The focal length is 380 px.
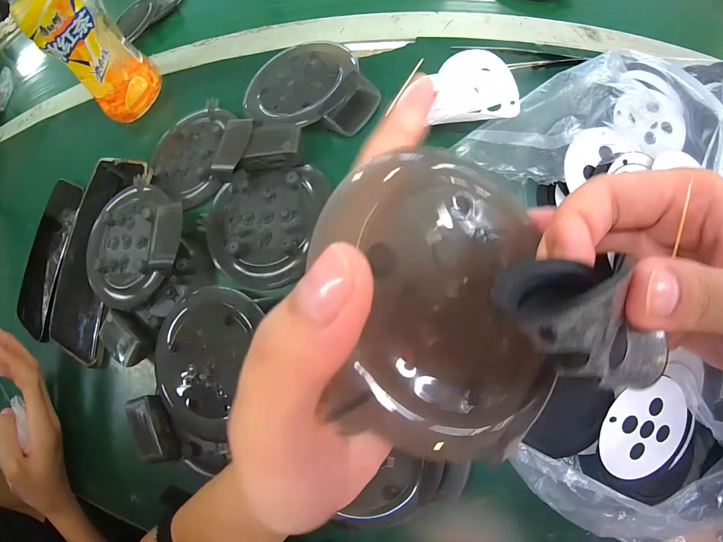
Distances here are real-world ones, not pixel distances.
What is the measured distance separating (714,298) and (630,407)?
12.3 cm

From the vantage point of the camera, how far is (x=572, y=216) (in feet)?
0.303

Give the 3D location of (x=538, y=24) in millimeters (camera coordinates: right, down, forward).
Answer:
(148, -219, 256)

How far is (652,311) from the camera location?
6.6cm

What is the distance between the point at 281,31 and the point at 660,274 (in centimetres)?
35.0

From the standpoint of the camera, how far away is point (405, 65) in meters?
0.263

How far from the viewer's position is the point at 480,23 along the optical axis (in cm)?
26.5

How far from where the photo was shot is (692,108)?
19.0 centimetres

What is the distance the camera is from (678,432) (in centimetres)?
14.8

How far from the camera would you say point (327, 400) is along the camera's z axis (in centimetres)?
8.2

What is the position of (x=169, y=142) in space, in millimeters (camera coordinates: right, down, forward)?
(-164, -101, 275)

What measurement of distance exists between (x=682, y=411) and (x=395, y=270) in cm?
19.6

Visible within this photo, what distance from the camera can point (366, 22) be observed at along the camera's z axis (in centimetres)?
28.2

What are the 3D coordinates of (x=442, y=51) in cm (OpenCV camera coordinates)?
(5.9, -17.4, 26.0)

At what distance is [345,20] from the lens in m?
0.287
